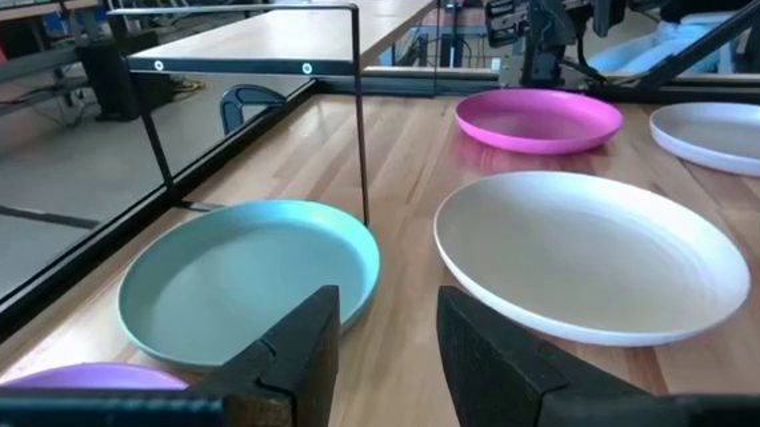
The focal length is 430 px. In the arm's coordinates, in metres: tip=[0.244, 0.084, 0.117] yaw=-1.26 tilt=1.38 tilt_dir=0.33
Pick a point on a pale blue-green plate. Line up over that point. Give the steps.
Pale blue-green plate: at (247, 272)
Spot straight below the gripper: below the image
Error right in the image ~ -0.104 m
Error up in the image ~ 0.189 m
Image right, in the arm's axes = (cos(yaw), sin(yaw)) = (cos(-1.26), sin(-1.26)) = (0.306, -0.952)
Image up, in the arm's axes = (-sin(yaw), cos(yaw)) = (0.952, 0.306)
Move = error right * image right + error up * image up = -0.104 * (0.306, -0.952) + 0.189 * (0.952, 0.306) = (0.148, 0.157) m
Goal = tip + move = (0.244, 0.084) + (0.148, 0.157) = (0.392, 0.241) m
Distance to move = sqrt(0.148**2 + 0.157**2) = 0.216 m
Lined up before the move (within 0.02 m)? 0.216 >= 0.02, so no
